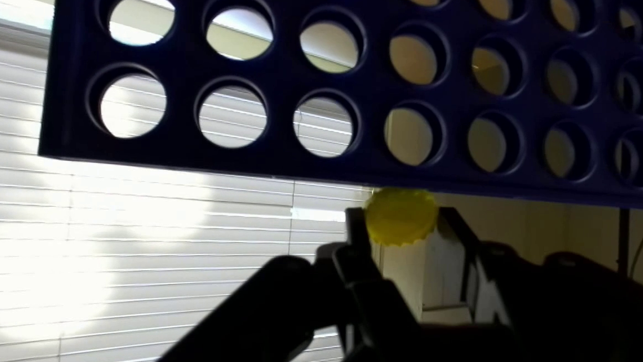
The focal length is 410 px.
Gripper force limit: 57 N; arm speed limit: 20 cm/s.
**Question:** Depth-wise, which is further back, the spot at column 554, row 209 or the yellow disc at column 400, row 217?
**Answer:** spot at column 554, row 209

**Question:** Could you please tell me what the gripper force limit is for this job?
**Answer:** 57 N

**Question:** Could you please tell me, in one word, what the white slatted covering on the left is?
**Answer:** Blinds

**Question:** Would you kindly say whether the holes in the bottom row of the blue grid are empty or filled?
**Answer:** Empty

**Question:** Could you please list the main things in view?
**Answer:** Blue grid, yellow disc, black gripper, window blinds

